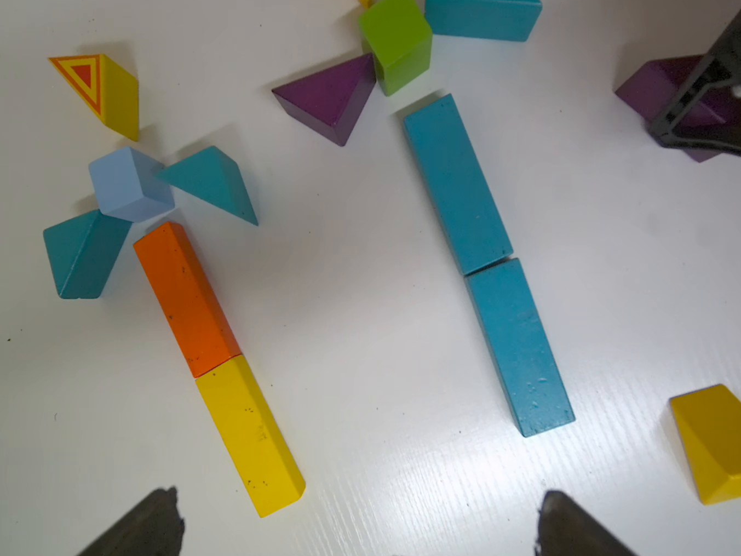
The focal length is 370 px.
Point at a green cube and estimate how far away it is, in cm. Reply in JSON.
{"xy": [395, 36], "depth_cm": 18.9}
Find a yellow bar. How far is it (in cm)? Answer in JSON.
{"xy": [252, 435], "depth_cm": 22.4}
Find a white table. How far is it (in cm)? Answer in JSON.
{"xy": [630, 315], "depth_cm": 20.6}
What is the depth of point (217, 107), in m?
0.235
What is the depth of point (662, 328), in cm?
20.4
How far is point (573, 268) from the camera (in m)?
0.209
